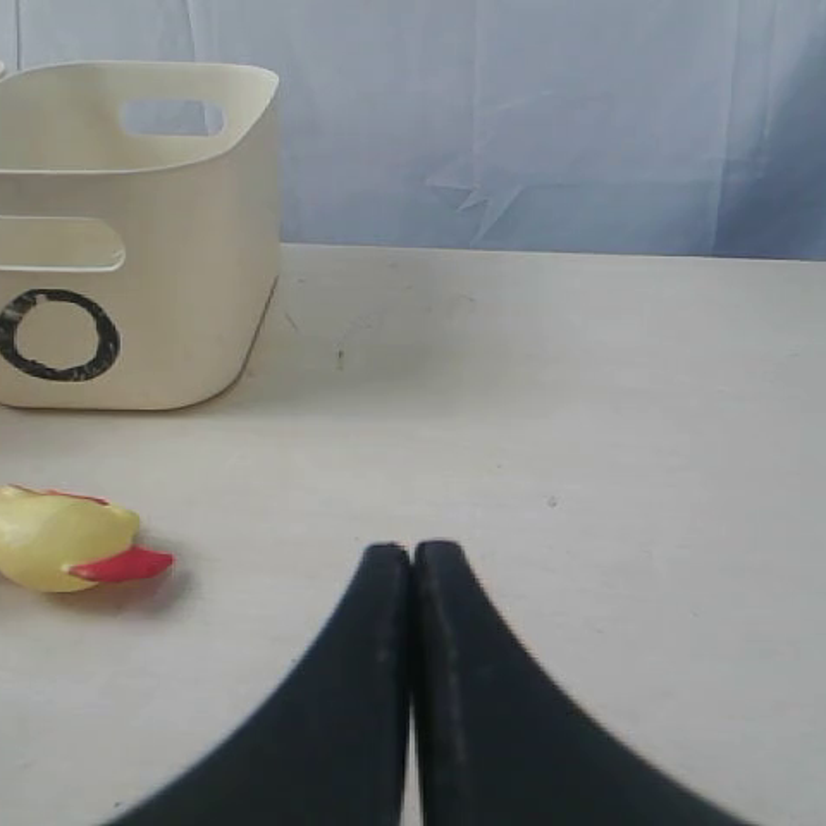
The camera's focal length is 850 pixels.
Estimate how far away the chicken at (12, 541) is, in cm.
36.1
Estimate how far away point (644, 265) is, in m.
0.665
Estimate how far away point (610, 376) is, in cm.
52.7
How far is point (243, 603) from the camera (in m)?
0.366
